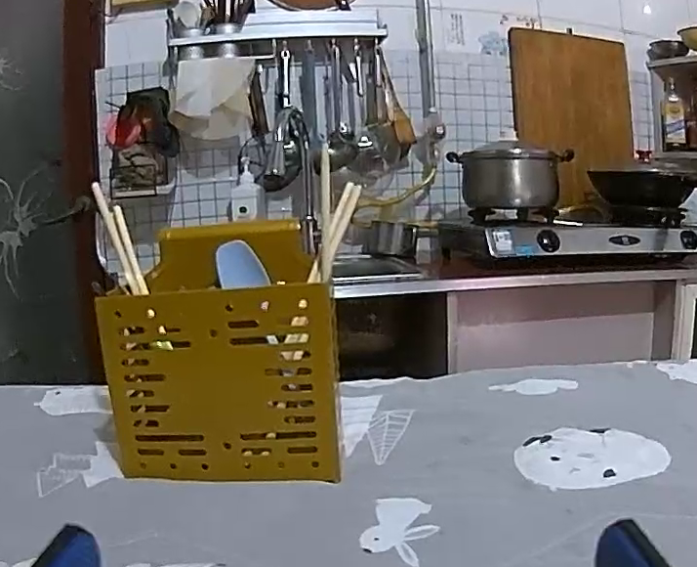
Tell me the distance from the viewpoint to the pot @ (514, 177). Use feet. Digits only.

4.5

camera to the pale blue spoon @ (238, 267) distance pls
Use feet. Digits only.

1.4

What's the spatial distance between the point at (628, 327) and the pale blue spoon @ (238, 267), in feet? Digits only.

3.9

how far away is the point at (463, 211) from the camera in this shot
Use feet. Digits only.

5.5

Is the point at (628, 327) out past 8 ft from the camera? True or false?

False

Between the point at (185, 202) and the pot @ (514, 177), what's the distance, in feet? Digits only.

2.9

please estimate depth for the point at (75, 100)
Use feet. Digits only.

5.1

